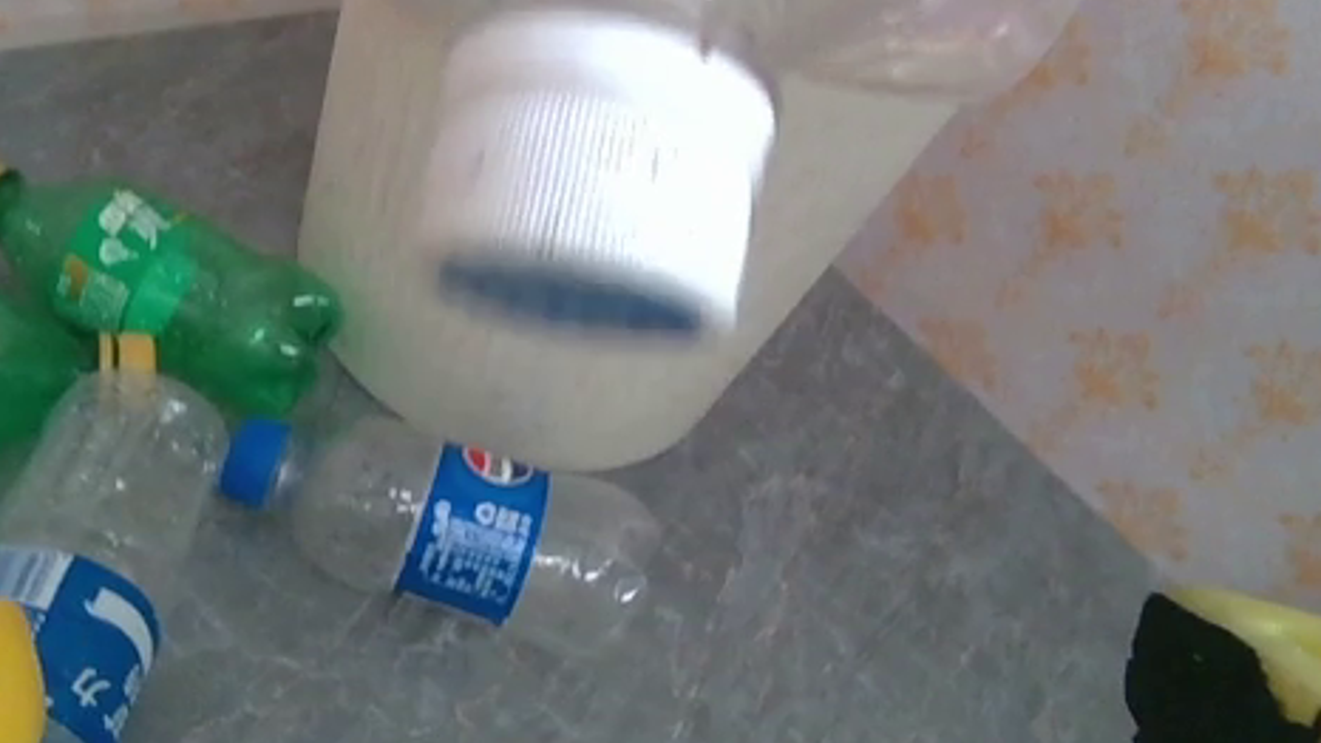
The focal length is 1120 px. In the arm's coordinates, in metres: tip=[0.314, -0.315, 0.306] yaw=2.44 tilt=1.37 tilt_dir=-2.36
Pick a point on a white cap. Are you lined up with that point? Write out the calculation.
White cap: at (596, 160)
Going straight down, the gripper lands: below the image
Error right in the image ≈ -0.011 m
Error up in the image ≈ 0.025 m
Image right, in the arm's axes = (cos(yaw), sin(yaw)) = (cos(2.44), sin(2.44)) = (-0.764, 0.645)
Image up, in the arm's axes = (-sin(yaw), cos(yaw)) = (-0.645, -0.764)
Move = error right * image right + error up * image up = -0.011 * (-0.764, 0.645) + 0.025 * (-0.645, -0.764) = (-0.008, -0.026) m
Target = tip + move = (0.314, -0.315) + (-0.008, -0.026) = (0.306, -0.341) m
Distance to move = sqrt((-0.008)^2 + (-0.026)^2) = 0.027 m
Lined up (within 0.02 m)? 0.027 >= 0.02, so no
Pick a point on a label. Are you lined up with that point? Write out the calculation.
Label: at (471, 551)
Going straight down, the gripper lands: below the image
Error right in the image ≈ 0.054 m
Error up in the image ≈ 0.182 m
Image right, in the arm's axes = (cos(yaw), sin(yaw)) = (cos(2.44), sin(2.44)) = (-0.764, 0.645)
Image up, in the arm's axes = (-sin(yaw), cos(yaw)) = (-0.645, -0.764)
Move = error right * image right + error up * image up = 0.054 * (-0.764, 0.645) + 0.182 * (-0.645, -0.764) = (-0.159, -0.104) m
Target = tip + move = (0.314, -0.315) + (-0.159, -0.104) = (0.155, -0.419) m
Distance to move = sqrt((-0.159)^2 + (-0.104)^2) = 0.190 m
Lined up (within 0.02 m)? 0.190 >= 0.02, so no
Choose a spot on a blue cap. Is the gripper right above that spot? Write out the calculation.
Blue cap: at (256, 452)
Going straight down, the gripper lands: below the image
Error right in the image ≈ -0.024 m
Error up in the image ≈ 0.210 m
Image right, in the arm's axes = (cos(yaw), sin(yaw)) = (cos(2.44), sin(2.44)) = (-0.764, 0.645)
Image up, in the arm's axes = (-sin(yaw), cos(yaw)) = (-0.645, -0.764)
Move = error right * image right + error up * image up = -0.024 * (-0.764, 0.645) + 0.210 * (-0.645, -0.764) = (-0.117, -0.176) m
Target = tip + move = (0.314, -0.315) + (-0.117, -0.176) = (0.197, -0.491) m
Distance to move = sqrt((-0.117)^2 + (-0.176)^2) = 0.211 m
Lined up (within 0.02 m)? 0.211 >= 0.02, so no
